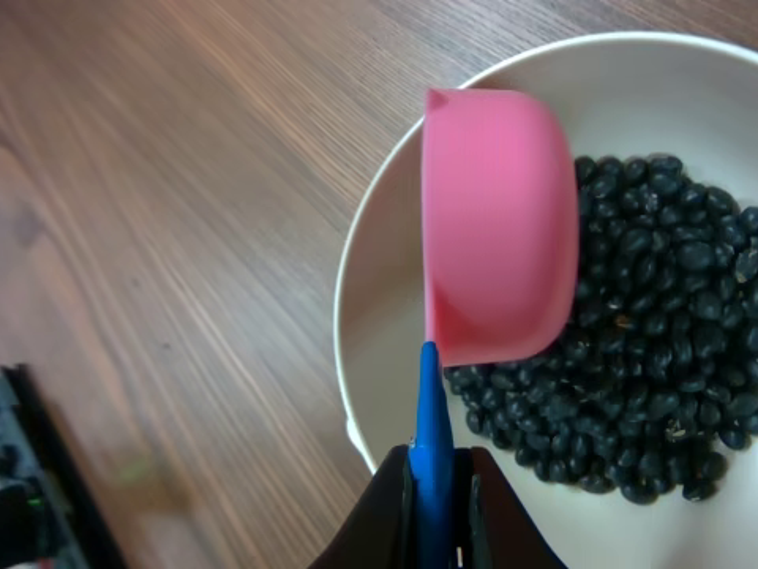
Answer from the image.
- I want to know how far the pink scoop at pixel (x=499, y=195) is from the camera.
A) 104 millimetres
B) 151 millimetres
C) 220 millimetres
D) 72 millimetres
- A) 104 millimetres
